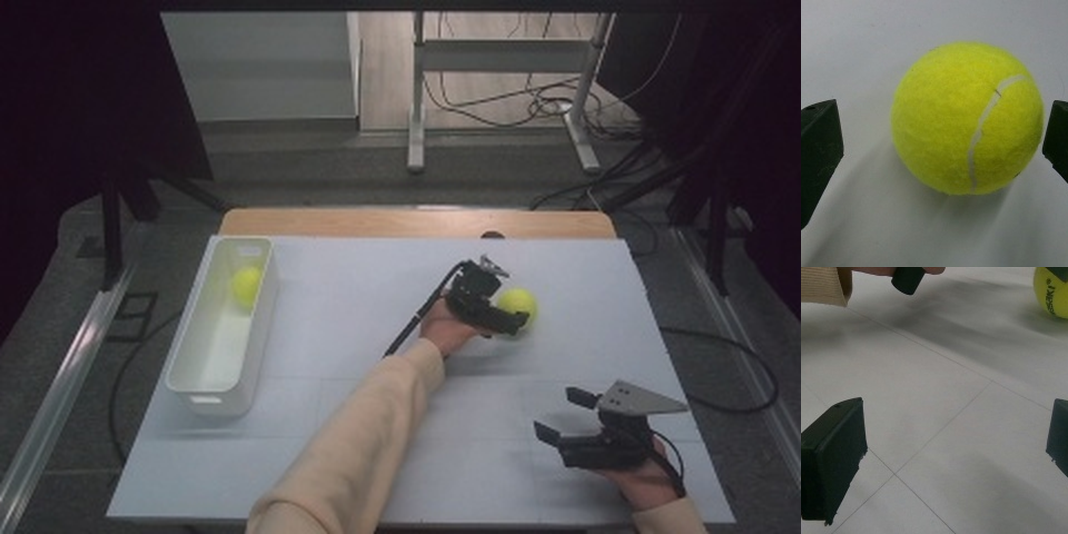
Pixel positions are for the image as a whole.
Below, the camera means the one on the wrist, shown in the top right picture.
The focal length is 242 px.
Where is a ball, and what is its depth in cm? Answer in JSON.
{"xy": [967, 118], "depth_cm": 8.1}
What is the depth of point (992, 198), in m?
0.130
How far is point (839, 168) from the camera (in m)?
0.125
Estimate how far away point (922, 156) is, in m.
0.091
